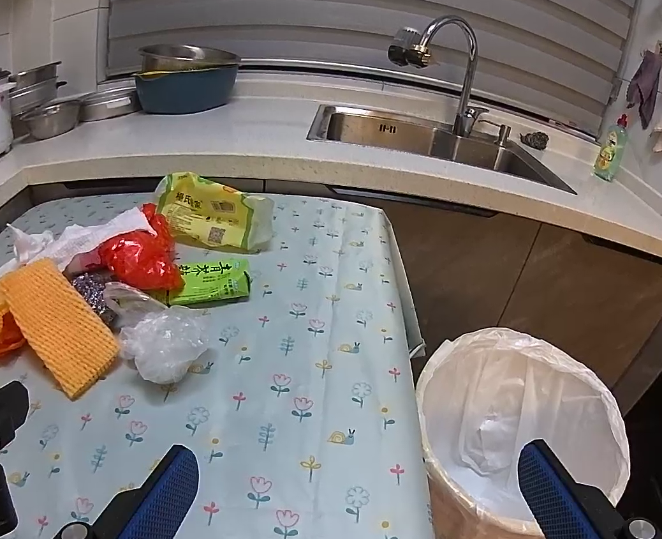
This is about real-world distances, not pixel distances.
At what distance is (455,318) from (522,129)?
0.703 meters

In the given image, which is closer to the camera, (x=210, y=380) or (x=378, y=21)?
(x=210, y=380)

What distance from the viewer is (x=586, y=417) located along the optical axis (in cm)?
37.5

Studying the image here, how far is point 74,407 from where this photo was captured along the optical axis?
0.893 feet

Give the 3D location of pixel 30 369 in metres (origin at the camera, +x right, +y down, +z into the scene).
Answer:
(-0.300, 0.081, 0.299)

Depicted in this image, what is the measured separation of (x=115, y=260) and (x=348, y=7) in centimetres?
102.1

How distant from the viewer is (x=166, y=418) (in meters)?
0.278

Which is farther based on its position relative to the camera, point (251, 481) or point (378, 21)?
point (378, 21)

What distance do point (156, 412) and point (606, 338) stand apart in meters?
1.011

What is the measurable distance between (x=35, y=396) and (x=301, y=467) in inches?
10.10

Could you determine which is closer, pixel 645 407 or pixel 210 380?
pixel 210 380

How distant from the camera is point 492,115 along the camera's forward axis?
1064 millimetres

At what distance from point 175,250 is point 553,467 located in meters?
0.483

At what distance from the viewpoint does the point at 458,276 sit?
74.9 centimetres

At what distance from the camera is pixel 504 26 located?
0.969m

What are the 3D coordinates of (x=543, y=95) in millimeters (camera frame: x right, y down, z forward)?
(674, -607, 1084)

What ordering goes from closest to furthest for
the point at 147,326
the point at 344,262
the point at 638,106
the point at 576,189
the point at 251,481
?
the point at 251,481, the point at 147,326, the point at 344,262, the point at 576,189, the point at 638,106

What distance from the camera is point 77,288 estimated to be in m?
0.336

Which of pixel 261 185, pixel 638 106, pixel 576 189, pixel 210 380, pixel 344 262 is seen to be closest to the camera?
pixel 210 380

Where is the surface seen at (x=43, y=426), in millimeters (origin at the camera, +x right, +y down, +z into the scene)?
(-250, 117, 251)

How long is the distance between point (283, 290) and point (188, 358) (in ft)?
0.532

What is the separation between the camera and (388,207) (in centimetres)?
67.2

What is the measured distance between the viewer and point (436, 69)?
3.540ft
